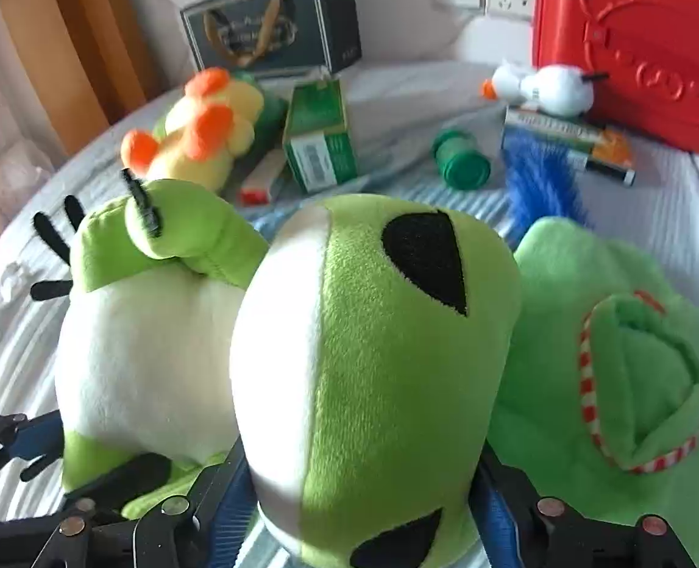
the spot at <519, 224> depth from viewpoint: 26.2 cm
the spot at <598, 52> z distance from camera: 29.2 cm
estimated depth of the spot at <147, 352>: 12.5 cm
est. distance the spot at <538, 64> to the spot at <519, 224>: 28.8 cm
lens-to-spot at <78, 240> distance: 12.4 cm
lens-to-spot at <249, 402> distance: 9.3 cm
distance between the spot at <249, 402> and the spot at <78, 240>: 10.4 cm
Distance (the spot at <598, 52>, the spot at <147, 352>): 48.5 cm
